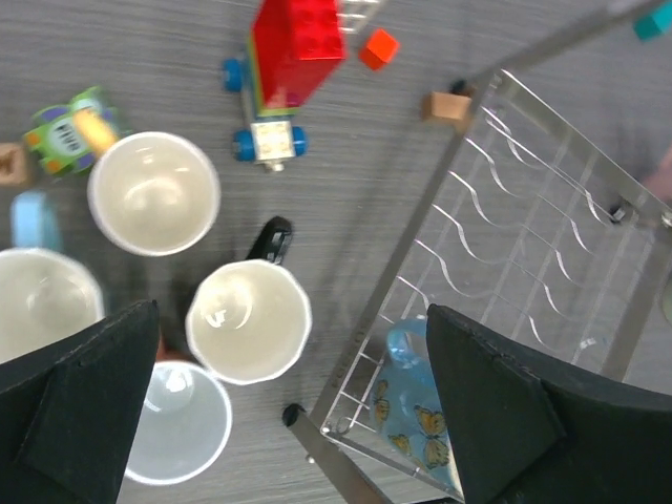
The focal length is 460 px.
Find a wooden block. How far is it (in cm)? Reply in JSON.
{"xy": [0, 158], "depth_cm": 33.2}
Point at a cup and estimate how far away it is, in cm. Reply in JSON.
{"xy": [248, 320], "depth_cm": 33.0}
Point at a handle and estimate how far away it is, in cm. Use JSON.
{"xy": [275, 236], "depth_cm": 32.5}
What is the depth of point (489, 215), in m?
0.499
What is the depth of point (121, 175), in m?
0.302
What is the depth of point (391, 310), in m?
0.461
